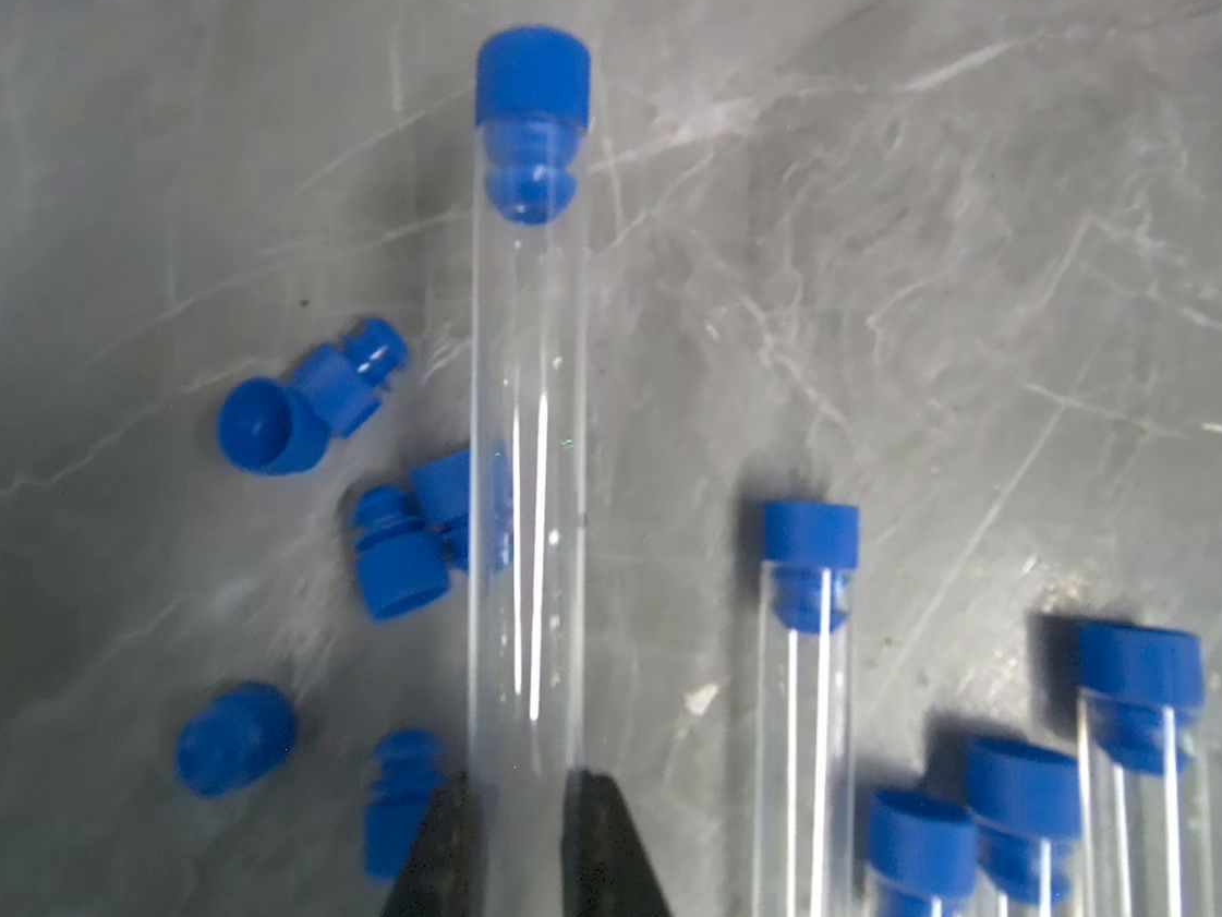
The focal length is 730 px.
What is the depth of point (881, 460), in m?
0.133
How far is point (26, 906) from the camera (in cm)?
13.9
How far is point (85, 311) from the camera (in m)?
0.155
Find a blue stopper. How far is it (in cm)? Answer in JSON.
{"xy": [236, 738], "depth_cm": 12.4}
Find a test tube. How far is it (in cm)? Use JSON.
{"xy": [802, 883], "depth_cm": 12.5}
